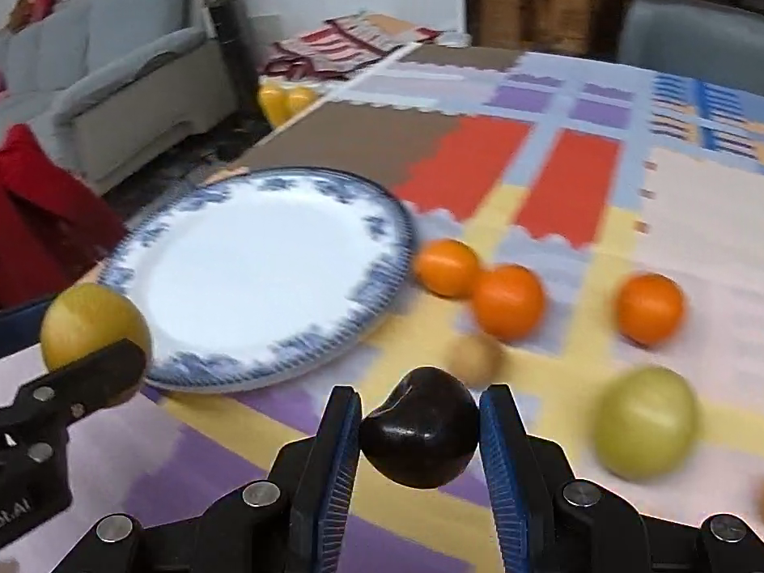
Input: Starting at the camera, which would the arm touch after the longer straight move, the dark fruit located at (422, 437) or the small orange located at (652, 302)?
Output: the small orange
Input: A robot computes the horizontal offset from the dark fruit located at (422, 437) to the small orange located at (652, 302) in image pixels, with x increasing rightward. Is that offset negative or positive?
Output: positive
Input: Of the small orange located at (652, 302) and the dark fruit located at (422, 437), is the dark fruit located at (422, 437) the one that isn't nearer the camera?
Output: no
Input: If this photo were flipped left-to-right, would the small orange located at (652, 302) appear to the right or left of the dark fruit located at (422, 437)?
Output: left
Input: With image rows numbered from the top starting at zero, is the row number of the dark fruit located at (422, 437) larger than that of the small orange located at (652, 302)?
Output: yes
